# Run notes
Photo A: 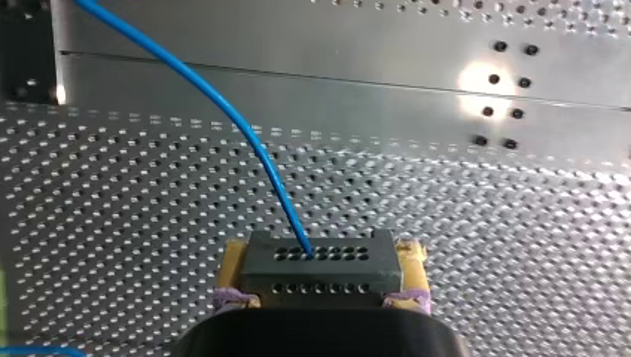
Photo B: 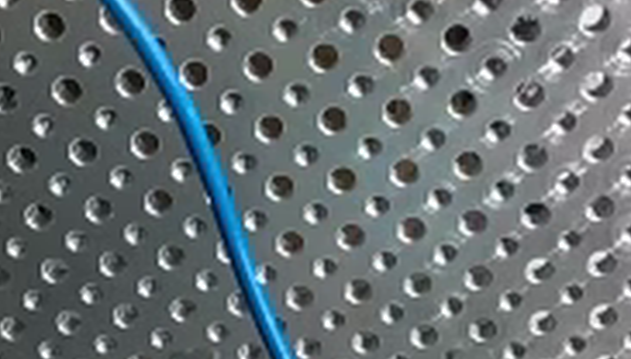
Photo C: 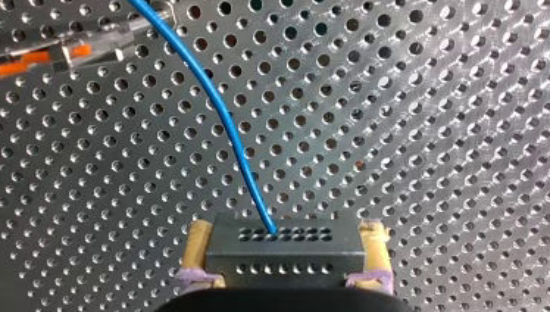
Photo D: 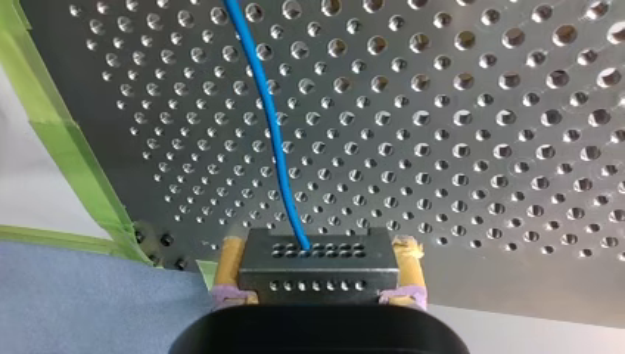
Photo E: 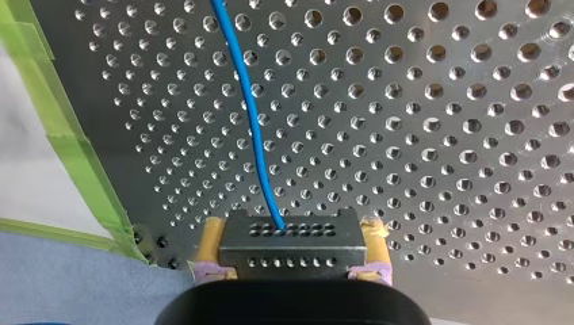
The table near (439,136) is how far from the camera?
8.9 inches
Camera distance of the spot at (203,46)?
9.4 inches
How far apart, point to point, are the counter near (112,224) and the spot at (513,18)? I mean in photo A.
17.7 inches
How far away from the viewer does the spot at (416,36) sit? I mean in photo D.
8.1 inches
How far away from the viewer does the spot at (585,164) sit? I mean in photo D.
8.8 inches
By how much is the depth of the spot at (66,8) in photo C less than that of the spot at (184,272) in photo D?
5.2 inches
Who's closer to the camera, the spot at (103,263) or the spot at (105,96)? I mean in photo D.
the spot at (105,96)
